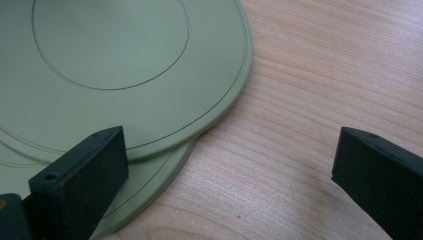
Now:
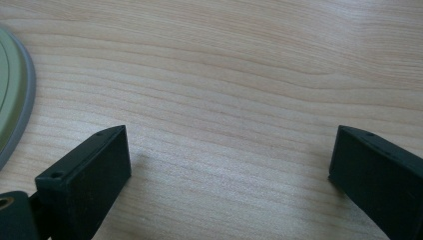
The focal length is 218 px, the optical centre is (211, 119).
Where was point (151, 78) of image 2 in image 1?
[311, 103]
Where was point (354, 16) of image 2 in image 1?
out of view
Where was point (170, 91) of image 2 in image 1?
[332, 119]
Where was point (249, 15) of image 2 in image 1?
[401, 57]
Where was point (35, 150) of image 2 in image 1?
[213, 150]
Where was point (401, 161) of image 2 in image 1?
on the gripper
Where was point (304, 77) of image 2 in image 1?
out of view
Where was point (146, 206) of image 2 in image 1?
[325, 228]
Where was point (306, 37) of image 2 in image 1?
out of view
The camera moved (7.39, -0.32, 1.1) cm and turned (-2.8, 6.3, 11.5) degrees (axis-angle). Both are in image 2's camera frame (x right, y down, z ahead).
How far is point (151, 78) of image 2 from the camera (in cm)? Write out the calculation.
In image 1: (311, 103)
Lens distortion: small
Without the rotation = (311, 103) rotated by (2.8, -6.3, -11.5) degrees = (278, 77)
Shift in x = 278 - 151 = 127 px
Pixels from centre = 278 - 211 = 67 px
Depth = (focal length * move right - pixels from centre * move ahead) / shift = (218 * 7.39 - 67 * 1.1) / 127 = (1611.02 - 73.7) / 127 = 1537.32 / 127 = 12.1 cm
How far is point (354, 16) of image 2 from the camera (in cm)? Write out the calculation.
In image 1: out of view, so can't triangulate
Depth ≈ 14.2 cm
